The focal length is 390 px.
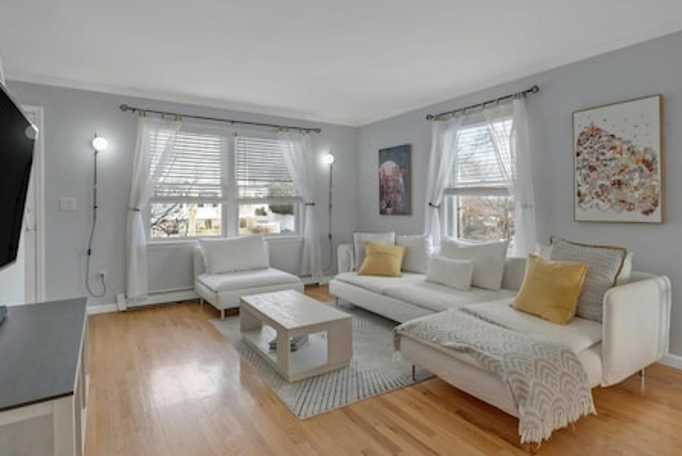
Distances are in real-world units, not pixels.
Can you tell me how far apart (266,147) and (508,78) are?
3106 mm

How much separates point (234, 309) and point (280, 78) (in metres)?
2.54

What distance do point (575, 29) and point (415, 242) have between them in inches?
97.9

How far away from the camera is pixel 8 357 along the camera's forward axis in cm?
166

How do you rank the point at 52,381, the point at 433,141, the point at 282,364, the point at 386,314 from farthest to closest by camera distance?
1. the point at 433,141
2. the point at 386,314
3. the point at 282,364
4. the point at 52,381

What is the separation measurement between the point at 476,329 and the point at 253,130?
3.90 metres

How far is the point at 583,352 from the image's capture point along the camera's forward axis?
2231mm

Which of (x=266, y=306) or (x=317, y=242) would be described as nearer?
(x=266, y=306)

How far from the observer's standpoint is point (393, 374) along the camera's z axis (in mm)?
2785

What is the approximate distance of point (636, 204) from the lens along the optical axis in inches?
112

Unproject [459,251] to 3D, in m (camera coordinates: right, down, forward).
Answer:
(1.14, 0.21, 3.72)

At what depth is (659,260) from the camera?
110 inches

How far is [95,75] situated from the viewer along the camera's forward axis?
393cm

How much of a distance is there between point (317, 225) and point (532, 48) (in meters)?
3.49

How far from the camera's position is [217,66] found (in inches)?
141

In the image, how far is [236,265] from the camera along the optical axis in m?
4.63

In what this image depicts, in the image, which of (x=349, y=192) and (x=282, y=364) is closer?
(x=282, y=364)

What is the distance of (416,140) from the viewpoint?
491 centimetres

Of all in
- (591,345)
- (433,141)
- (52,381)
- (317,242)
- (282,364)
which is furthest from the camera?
(317,242)

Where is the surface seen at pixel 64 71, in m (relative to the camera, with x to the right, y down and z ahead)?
(-2.63, -1.51, 3.80)

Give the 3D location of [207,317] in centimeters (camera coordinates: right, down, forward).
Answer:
(-139, 92, 423)

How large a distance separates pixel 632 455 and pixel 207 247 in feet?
13.4
